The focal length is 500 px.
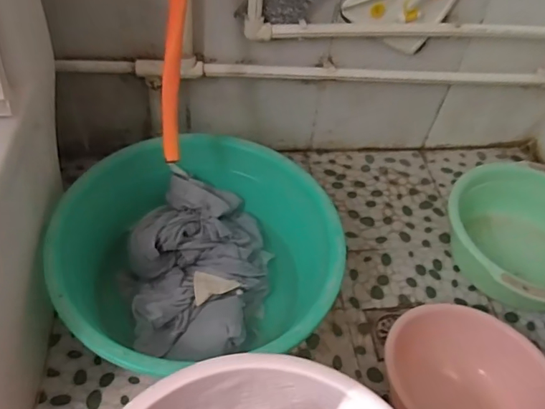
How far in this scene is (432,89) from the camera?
1.078m

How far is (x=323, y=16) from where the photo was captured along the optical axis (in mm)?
915

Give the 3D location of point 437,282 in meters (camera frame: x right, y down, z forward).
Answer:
(0.325, 0.153, 0.995)

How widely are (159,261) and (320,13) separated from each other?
53.0cm

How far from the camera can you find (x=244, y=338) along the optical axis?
2.673ft

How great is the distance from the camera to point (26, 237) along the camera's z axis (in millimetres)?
708

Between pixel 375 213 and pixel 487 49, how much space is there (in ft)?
1.274

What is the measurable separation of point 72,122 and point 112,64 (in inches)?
6.82

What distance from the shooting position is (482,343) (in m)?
0.849

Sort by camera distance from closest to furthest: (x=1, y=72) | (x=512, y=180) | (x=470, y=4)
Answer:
1. (x=1, y=72)
2. (x=470, y=4)
3. (x=512, y=180)

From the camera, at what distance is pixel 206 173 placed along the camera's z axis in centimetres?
95.6

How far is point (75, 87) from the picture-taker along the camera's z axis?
96.0 cm

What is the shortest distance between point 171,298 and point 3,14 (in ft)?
1.546

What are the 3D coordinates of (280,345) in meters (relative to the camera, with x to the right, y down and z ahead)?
(0.010, 0.194, 0.689)

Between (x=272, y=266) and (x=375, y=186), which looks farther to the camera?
(x=375, y=186)

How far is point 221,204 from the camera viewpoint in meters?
0.945

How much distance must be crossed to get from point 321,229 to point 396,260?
275 millimetres

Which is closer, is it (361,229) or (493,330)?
(493,330)

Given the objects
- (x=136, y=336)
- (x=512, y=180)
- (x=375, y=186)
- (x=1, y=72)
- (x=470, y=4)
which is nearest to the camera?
(x=1, y=72)

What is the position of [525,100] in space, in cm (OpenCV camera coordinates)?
(56.9, -23.5, 114.5)

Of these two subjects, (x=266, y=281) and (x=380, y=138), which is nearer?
(x=266, y=281)

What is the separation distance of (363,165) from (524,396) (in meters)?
0.567

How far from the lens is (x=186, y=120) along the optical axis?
1.067 m
